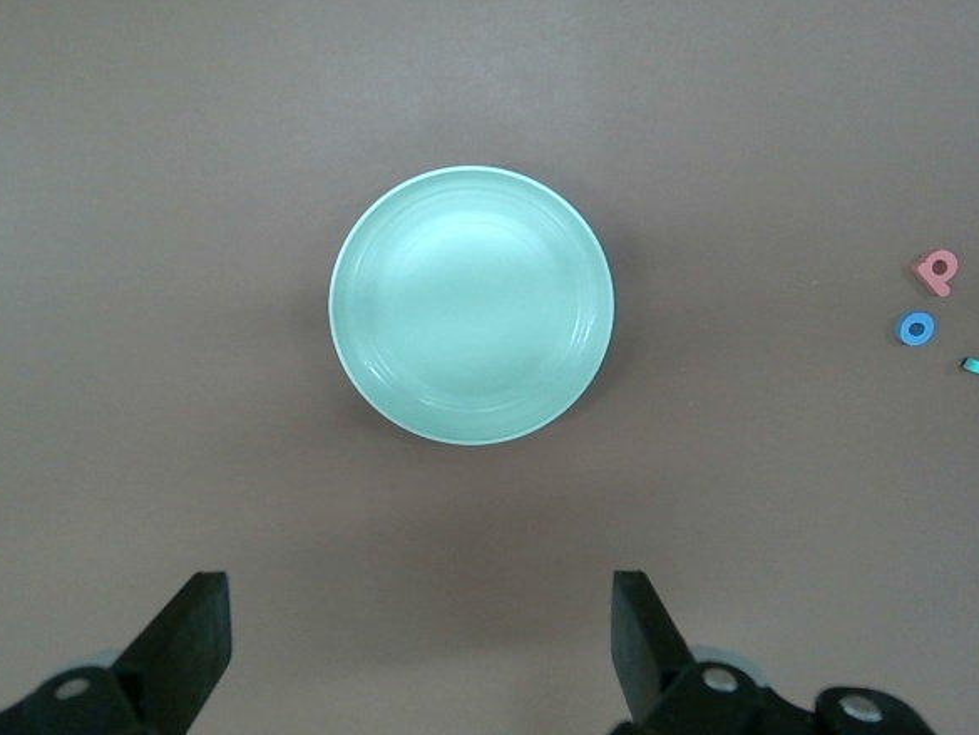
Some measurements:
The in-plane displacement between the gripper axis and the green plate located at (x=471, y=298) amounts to two centimetres right and seven centimetres up.
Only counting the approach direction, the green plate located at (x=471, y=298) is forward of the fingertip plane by thirty-one centimetres.
